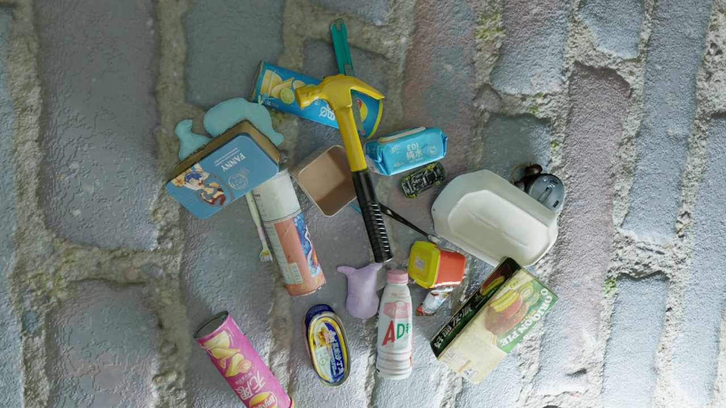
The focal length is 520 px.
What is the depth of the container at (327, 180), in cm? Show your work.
Edges: (310, 154), (348, 204)
Actual size parallel to the image plane: about 10.4 cm
Size in pixels = sqrt((348 - 310)^2 + (204 - 154)^2) = 63 px
Distance from the camera = focal length * actual size / size in pixels = 520 * 10.4 / 63 = 85.8 cm
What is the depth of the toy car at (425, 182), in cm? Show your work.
Edges: (402, 190), (444, 168)
Actual size parallel to the image plane: about 8.7 cm
Size in pixels = sqrt((444 - 402)^2 + (190 - 168)^2) = 47 px
Distance from the camera = focal length * actual size / size in pixels = 520 * 8.7 / 47 = 96.3 cm
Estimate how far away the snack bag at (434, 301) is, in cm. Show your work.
Edges: (415, 314), (452, 287)
Actual size parallel to the image plane: about 8.7 cm
Size in pixels = sqrt((452 - 415)^2 + (314 - 287)^2) = 46 px
Distance from the camera = focal length * actual size / size in pixels = 520 * 8.7 / 46 = 98.3 cm
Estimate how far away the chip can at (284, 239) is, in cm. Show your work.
Edges: (269, 179), (309, 294)
Actual size parallel to the image plane: about 20.7 cm
Size in pixels = sqrt((309 - 269)^2 + (294 - 179)^2) = 122 px
Distance from the camera = focal length * actual size / size in pixels = 520 * 20.7 / 122 = 88.2 cm
